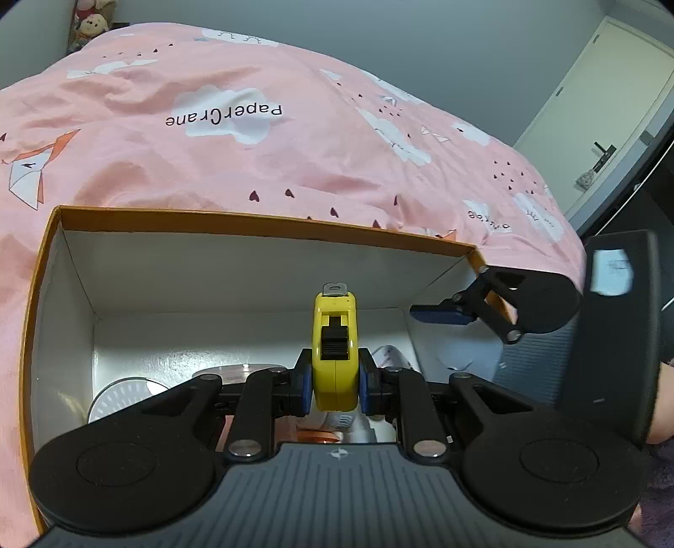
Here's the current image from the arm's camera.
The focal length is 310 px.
Pixel (489, 124) closer than pixel (544, 347)? True or false?
Answer: False.
Depth estimate for pixel (299, 166), please. I need it in inches. Digits only.
Answer: 15.1
What distance is pixel (549, 209) from the camera at? I need it in inches. Digits only.
Answer: 33.5
